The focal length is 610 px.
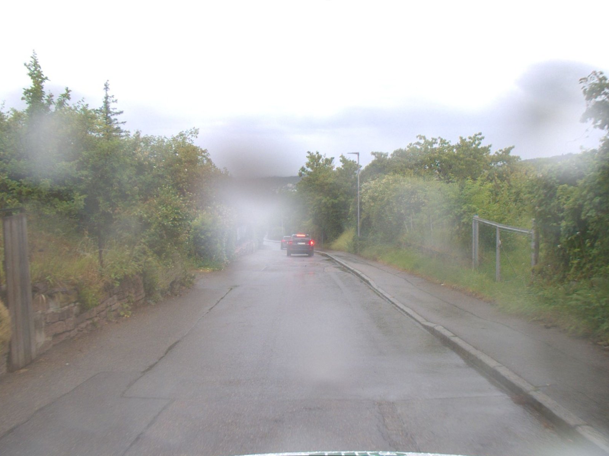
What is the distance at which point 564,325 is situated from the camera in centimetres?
869

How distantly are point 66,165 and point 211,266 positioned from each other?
10760 mm

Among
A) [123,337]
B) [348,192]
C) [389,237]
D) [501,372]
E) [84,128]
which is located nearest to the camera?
[501,372]

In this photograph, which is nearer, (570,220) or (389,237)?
(570,220)

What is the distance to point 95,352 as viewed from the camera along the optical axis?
8000mm

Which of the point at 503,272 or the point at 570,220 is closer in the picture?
the point at 570,220

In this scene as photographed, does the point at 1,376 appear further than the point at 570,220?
No

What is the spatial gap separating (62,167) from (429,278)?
1020cm

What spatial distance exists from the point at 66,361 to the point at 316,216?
58.1m

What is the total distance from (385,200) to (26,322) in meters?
24.2

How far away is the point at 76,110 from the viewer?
15.2m

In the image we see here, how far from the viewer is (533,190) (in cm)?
1141

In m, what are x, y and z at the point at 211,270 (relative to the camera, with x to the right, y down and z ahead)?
(-3.48, 1.52, 23.16)

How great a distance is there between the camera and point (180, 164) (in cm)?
1515

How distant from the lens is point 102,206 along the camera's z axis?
49.6ft

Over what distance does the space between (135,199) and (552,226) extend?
9.29 m

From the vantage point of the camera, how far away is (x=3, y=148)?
13439 mm

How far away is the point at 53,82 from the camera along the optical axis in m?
13.2

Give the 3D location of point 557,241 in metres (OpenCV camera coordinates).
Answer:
(4.36, 0.22, 10.47)

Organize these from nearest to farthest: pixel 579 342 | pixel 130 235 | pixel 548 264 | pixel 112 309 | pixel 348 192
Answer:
pixel 579 342 → pixel 112 309 → pixel 548 264 → pixel 130 235 → pixel 348 192

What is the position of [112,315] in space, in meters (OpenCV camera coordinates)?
(-3.09, 1.35, 10.04)

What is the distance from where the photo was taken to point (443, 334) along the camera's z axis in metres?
8.84

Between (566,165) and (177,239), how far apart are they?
338 inches
